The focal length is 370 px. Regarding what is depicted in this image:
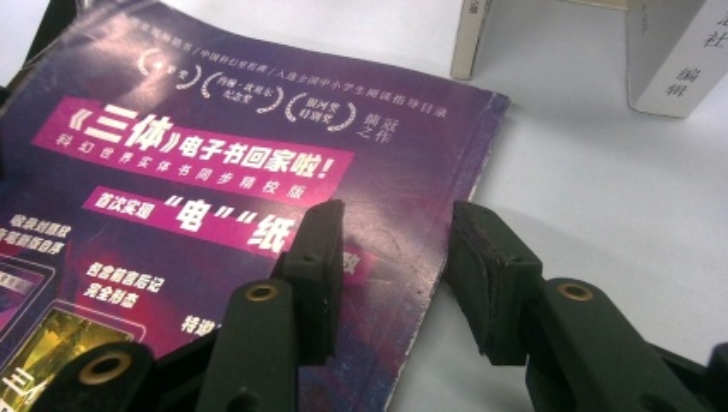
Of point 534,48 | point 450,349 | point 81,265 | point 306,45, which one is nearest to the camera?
point 450,349

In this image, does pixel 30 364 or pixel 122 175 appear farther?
pixel 122 175

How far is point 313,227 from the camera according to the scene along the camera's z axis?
85 mm

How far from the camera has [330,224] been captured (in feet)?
0.282

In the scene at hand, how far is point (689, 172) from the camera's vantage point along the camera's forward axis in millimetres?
118

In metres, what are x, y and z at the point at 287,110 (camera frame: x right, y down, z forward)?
(-0.030, -0.038, 0.146)

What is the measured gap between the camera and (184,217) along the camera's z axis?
0.431 ft

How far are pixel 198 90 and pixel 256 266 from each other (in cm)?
8.8

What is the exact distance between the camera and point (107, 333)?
0.117 meters

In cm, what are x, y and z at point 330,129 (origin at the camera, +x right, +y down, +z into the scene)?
(-1.2, -2.9, 13.9)

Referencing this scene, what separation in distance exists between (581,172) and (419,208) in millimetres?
56

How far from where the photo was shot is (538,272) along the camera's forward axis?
71 mm

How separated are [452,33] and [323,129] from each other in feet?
0.250

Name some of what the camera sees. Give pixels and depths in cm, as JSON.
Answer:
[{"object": "cover", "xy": [213, 163], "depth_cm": 14.0}]

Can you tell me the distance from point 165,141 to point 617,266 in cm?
16.6

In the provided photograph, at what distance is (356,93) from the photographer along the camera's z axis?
0.144 m

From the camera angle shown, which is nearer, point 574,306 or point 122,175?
point 574,306

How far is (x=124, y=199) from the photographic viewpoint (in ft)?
0.457
